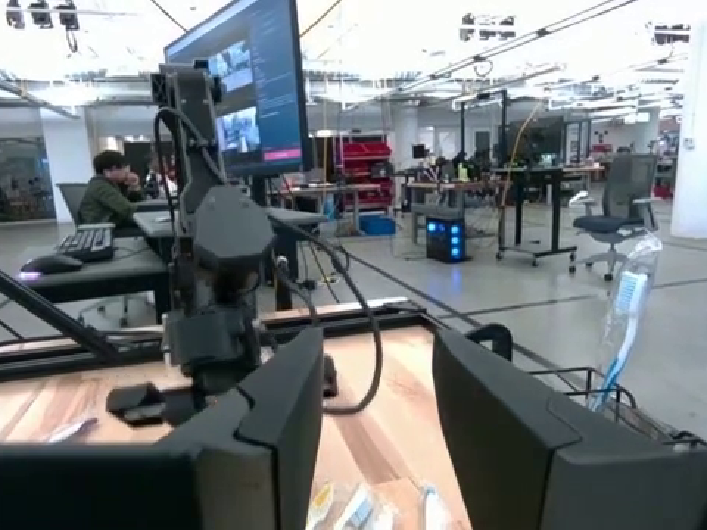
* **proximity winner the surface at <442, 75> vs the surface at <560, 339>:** the surface at <560, 339>
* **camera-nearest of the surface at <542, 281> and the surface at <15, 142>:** the surface at <542, 281>
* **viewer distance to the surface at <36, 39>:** 4.82 metres
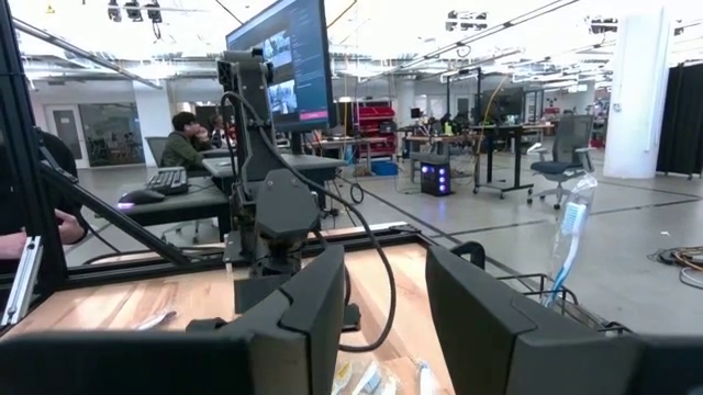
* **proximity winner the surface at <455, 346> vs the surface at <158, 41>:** the surface at <455, 346>
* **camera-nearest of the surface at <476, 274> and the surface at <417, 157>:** the surface at <476, 274>
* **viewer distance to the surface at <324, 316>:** 0.07 metres
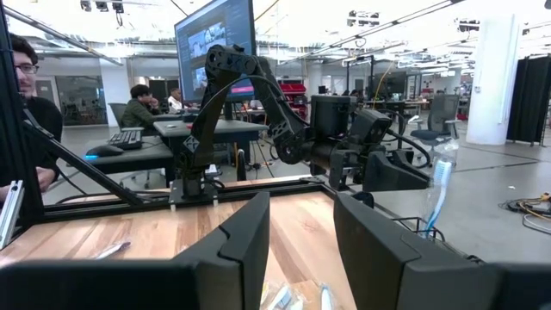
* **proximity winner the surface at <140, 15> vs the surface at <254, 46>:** the surface at <254, 46>
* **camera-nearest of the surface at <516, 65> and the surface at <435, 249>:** the surface at <435, 249>
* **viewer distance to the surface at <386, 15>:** 5.49 metres
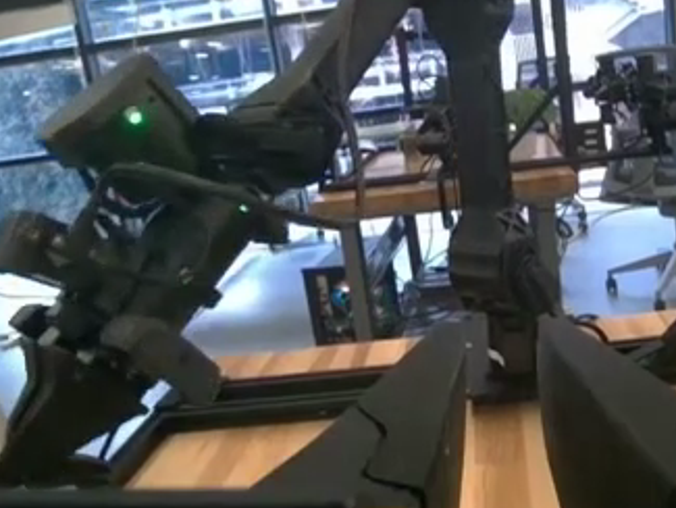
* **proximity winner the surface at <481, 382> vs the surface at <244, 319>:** the surface at <481, 382>
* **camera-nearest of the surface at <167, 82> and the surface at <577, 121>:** the surface at <167, 82>
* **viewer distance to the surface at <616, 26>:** 4.34 metres
